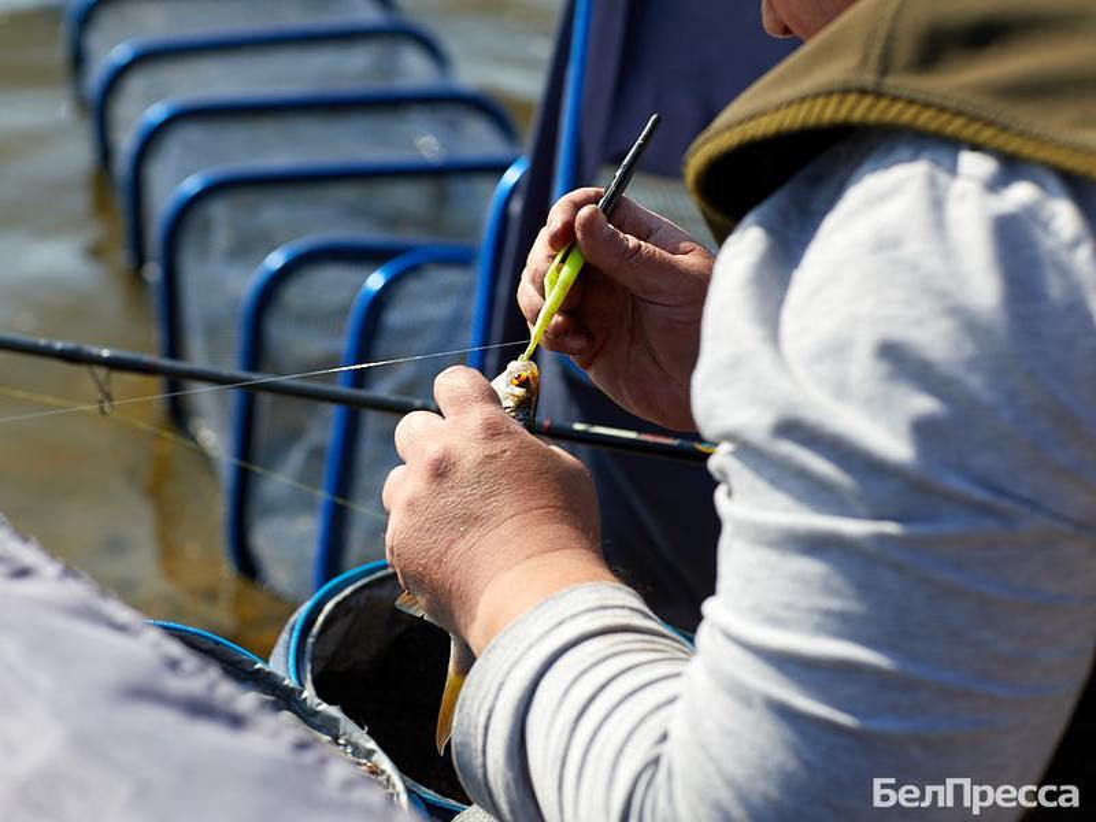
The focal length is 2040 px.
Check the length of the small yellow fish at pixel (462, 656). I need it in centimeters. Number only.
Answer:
21
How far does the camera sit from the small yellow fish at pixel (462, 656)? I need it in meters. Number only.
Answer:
1.00
